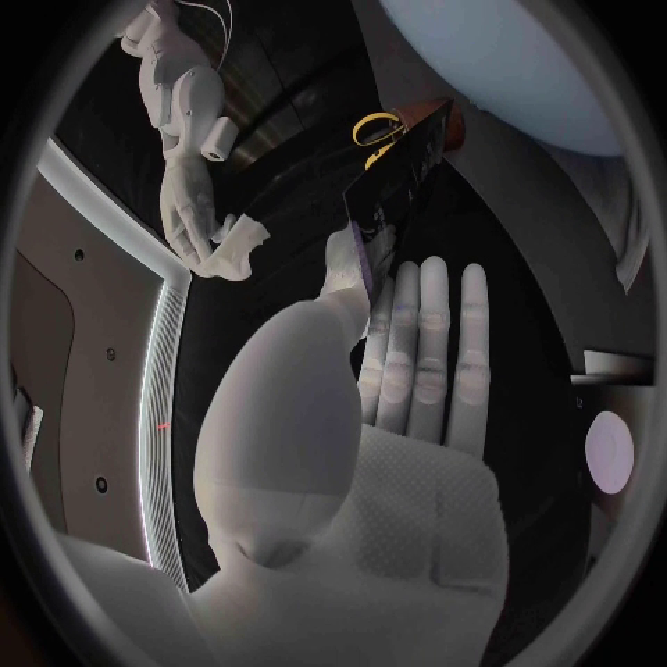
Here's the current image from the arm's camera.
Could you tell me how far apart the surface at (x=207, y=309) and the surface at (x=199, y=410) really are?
51.1 centimeters.
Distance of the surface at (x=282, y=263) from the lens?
86.7 centimeters.
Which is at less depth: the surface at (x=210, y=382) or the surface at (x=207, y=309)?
The surface at (x=210, y=382).
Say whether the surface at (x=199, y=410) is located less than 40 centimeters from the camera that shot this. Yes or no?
No.
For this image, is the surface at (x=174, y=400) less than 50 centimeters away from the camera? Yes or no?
No.
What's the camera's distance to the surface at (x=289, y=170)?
96.5 centimeters.
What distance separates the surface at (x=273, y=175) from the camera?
97.1 centimeters.
